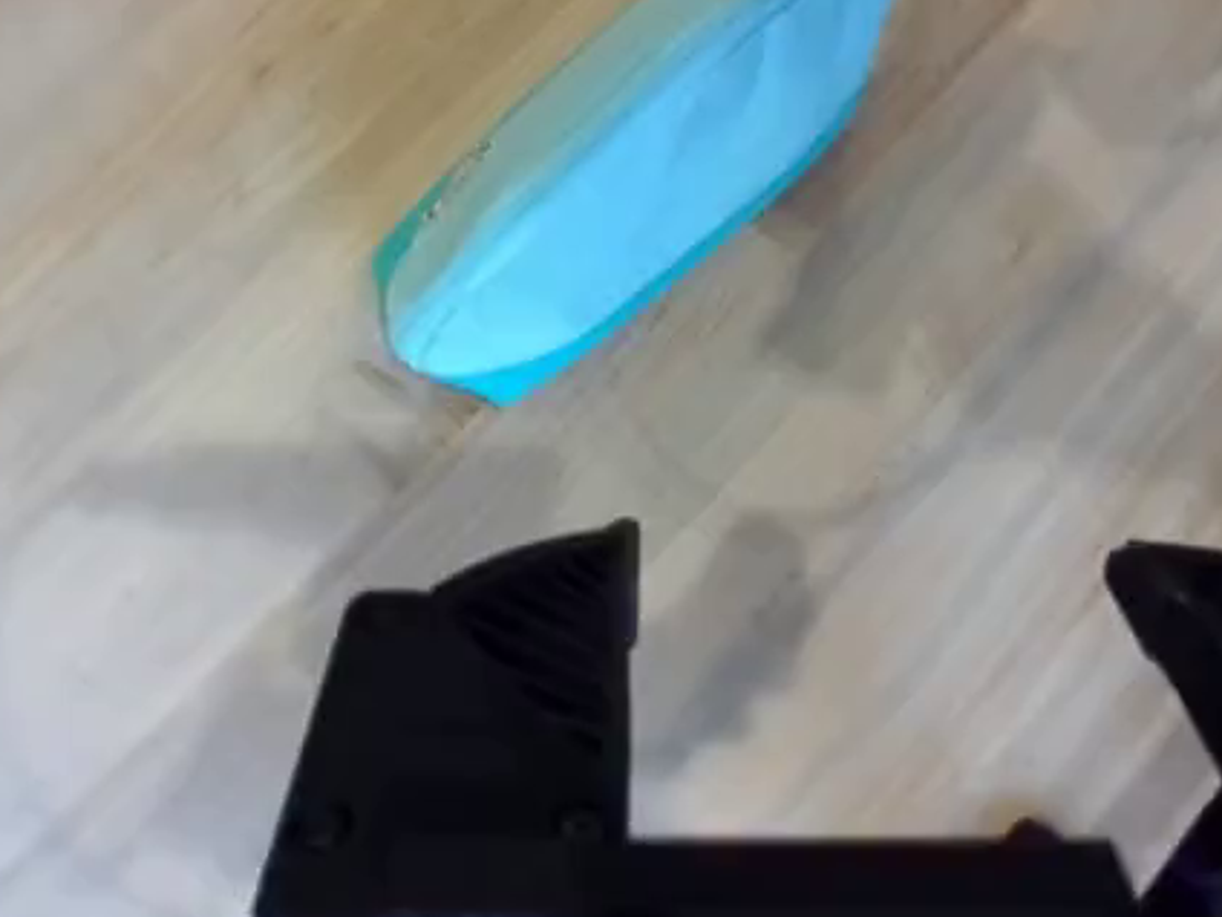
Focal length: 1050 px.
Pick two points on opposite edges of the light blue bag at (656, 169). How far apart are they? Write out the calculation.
True size ≈ 8.8 cm
Opposite edges: (567, 64), (720, 244)
Size in pixels = √((720 - 567)² + (244 - 64)²) = 236 px
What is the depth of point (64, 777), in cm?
35.8
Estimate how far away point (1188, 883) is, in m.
0.468
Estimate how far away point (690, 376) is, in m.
0.429
